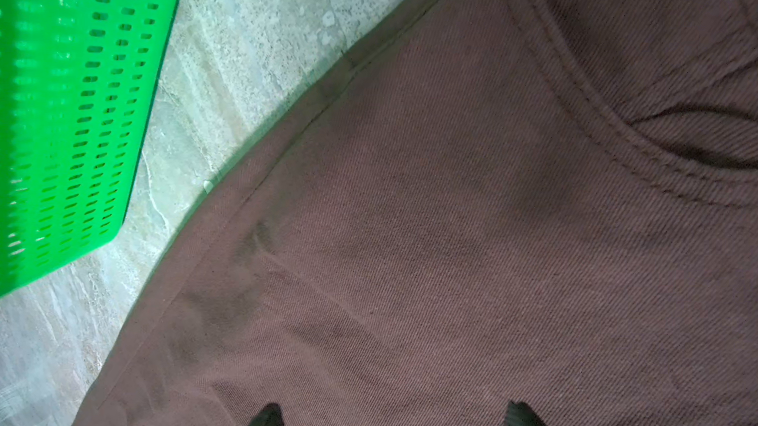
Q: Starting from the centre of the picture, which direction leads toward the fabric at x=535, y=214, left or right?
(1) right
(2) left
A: (1)
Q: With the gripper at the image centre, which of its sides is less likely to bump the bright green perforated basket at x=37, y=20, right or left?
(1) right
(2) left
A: (1)
